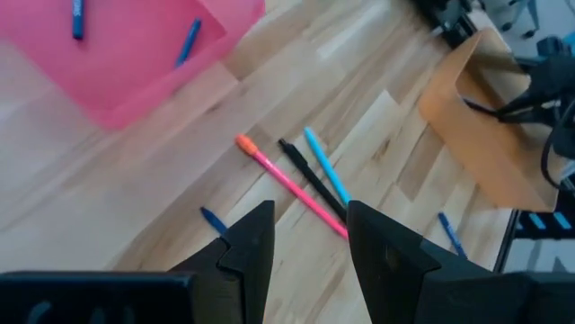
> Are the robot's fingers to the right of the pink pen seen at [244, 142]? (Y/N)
Y
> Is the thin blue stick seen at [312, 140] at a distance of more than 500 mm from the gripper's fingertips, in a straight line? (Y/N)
N
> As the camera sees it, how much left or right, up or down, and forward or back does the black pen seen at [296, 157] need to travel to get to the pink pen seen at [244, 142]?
left 54 mm, up 15 mm and back 25 mm
